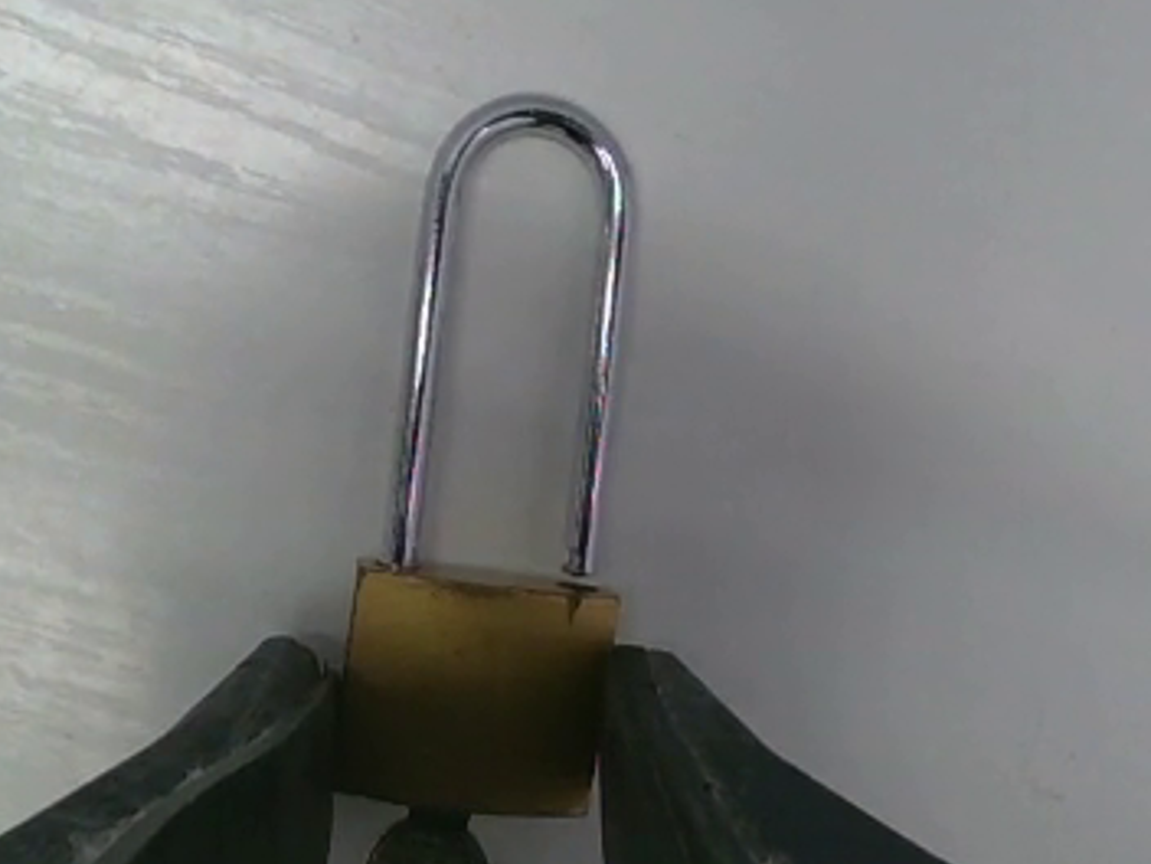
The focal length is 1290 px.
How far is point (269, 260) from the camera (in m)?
0.147
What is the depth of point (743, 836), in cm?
8.7
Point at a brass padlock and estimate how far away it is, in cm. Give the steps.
Location: (472, 666)
Edges: (457, 810), (558, 103)
Apparent size = sqrt((558 - 457)**2 + (810 - 103)**2) = 714 px
Physical size ~ 8.3 cm
Depth = focal length * physical size / apparent size = 1290 * 8.3 / 714 = 15.0 cm
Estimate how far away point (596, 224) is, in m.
0.151
